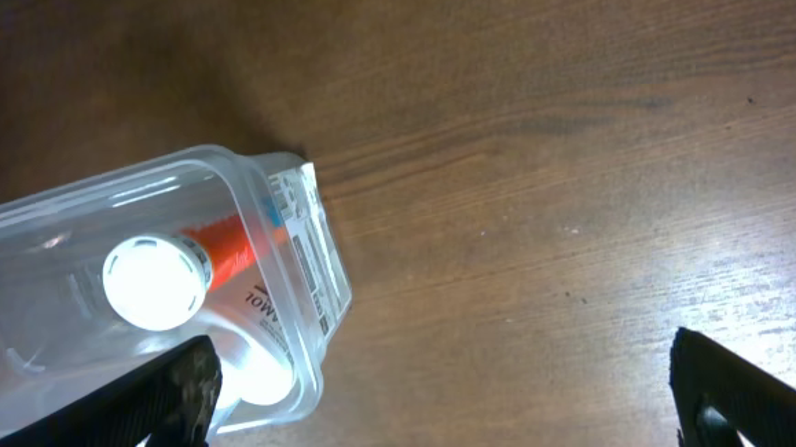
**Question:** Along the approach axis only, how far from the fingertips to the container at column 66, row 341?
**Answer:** 0.188 metres along the approach axis.

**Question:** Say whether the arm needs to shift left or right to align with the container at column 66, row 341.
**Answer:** From what I can see, left.

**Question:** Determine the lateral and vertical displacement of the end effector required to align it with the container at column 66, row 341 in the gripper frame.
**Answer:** It's 0.278 metres left and 0.170 metres down in the gripper's frame.

